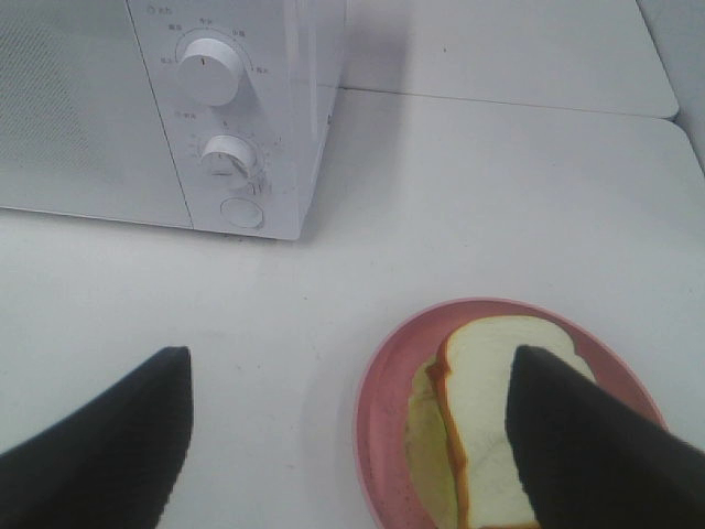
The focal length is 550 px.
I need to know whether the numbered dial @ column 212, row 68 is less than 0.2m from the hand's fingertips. no
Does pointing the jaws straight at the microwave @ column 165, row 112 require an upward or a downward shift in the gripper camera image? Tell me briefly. Should be up.
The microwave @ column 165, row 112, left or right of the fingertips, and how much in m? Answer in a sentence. That's 0.121m to the left.
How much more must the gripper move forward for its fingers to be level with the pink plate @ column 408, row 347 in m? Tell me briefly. 0.253m ahead.
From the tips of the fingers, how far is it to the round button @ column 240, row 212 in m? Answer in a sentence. The round button @ column 240, row 212 is 0.346m away.
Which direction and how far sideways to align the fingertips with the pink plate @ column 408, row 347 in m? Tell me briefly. Something like 0.047m to the right.
